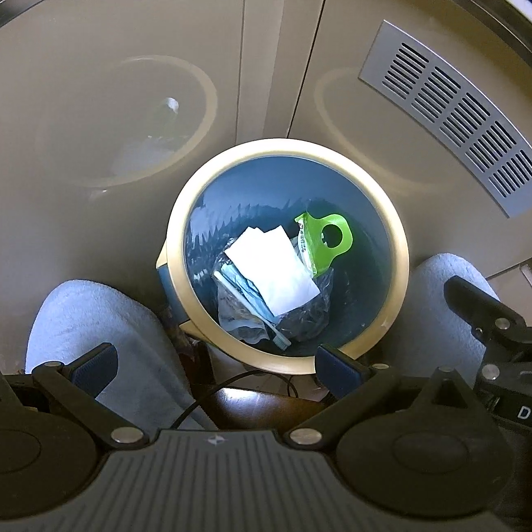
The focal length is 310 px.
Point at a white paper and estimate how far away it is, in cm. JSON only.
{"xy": [264, 257], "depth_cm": 50.9}
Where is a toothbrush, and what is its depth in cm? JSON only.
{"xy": [280, 340], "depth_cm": 49.9}
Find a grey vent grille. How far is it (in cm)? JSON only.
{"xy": [403, 69], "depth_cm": 21.0}
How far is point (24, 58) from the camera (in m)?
0.110
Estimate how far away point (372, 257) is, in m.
0.393
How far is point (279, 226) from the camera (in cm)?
53.1
